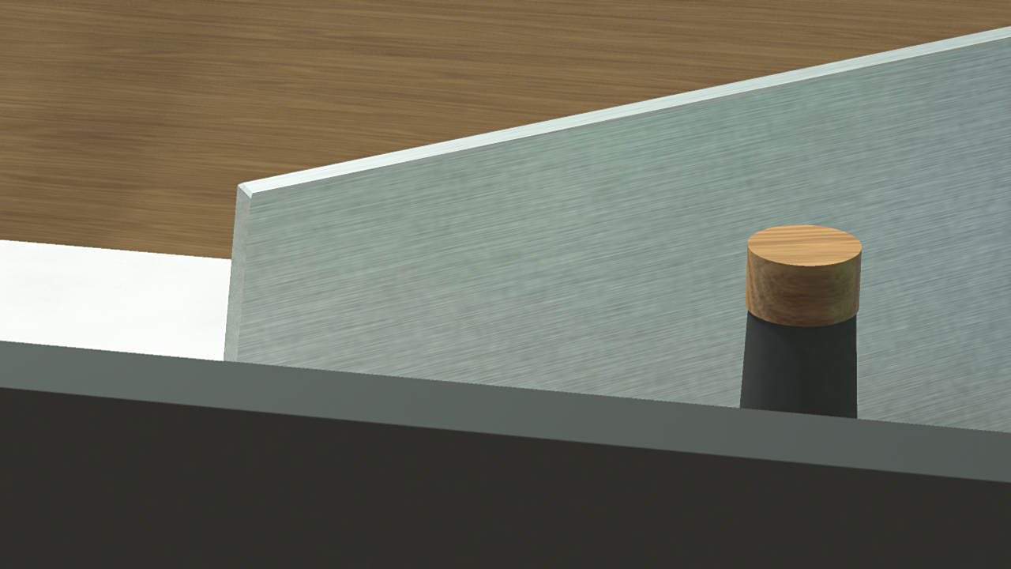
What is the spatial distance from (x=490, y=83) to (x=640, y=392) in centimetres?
286.9

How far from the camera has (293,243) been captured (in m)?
1.03

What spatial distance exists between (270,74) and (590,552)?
3.44 m

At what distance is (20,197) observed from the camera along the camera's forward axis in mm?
3650

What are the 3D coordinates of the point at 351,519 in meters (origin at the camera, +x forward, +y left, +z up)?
(0.612, 0.027, -0.040)

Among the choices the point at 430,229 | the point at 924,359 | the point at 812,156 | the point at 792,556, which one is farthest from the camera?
the point at 924,359

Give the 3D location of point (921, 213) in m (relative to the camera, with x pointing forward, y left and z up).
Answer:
(1.171, -0.137, 0.023)

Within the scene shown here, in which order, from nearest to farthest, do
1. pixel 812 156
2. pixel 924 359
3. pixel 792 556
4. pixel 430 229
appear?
pixel 792 556, pixel 430 229, pixel 812 156, pixel 924 359

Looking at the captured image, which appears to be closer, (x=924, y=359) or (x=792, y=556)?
(x=792, y=556)

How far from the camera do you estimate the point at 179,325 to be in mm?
1488

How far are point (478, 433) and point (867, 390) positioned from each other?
615 millimetres

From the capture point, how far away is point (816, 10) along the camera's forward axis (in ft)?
13.97

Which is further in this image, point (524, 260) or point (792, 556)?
point (524, 260)

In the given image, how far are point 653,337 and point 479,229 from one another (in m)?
0.09

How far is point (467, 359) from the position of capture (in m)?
1.09

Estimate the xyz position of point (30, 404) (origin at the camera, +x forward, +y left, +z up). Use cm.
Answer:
(61.7, 8.2, -2.1)

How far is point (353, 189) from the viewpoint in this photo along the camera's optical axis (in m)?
1.03

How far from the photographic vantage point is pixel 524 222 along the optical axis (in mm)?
1075

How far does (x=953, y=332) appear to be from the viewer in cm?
121.1

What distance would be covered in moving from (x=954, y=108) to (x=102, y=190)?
101.45 inches

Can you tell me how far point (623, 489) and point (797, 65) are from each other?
3487mm

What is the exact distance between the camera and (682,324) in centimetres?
113.6

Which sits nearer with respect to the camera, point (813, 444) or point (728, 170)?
point (813, 444)
